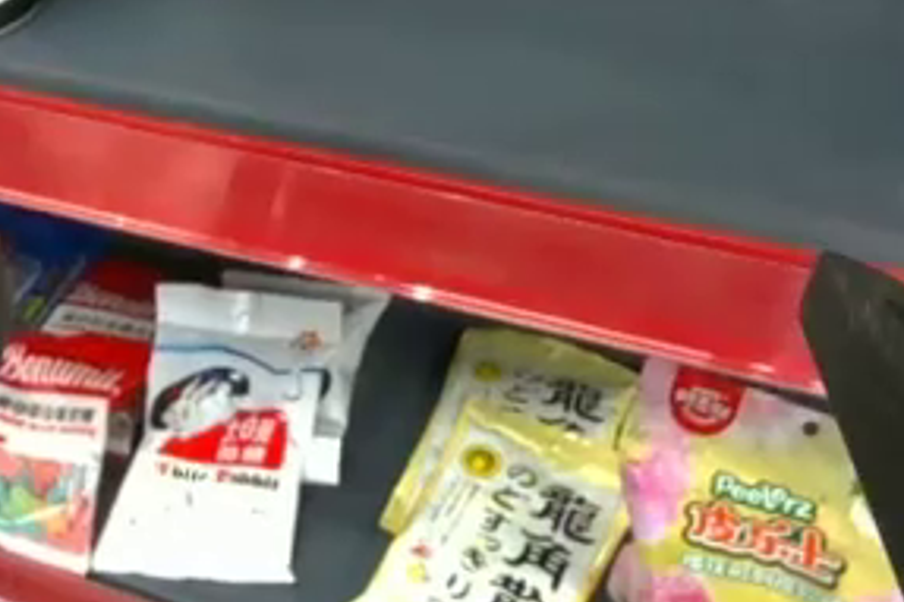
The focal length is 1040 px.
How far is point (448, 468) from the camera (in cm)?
70.8
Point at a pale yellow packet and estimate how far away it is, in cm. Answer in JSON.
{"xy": [483, 587], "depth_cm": 65.1}
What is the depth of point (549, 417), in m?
0.737
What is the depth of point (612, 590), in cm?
65.7
